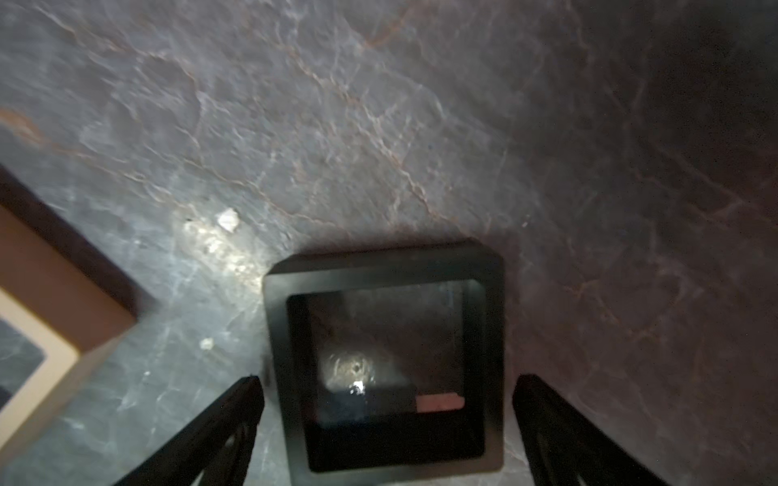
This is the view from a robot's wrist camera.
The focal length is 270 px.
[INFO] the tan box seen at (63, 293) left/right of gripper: left
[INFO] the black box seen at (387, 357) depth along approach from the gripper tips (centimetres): 1.1
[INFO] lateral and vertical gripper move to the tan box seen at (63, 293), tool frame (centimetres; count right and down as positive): (-10.1, -3.5)
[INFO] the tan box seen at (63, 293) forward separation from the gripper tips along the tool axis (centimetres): 0.5
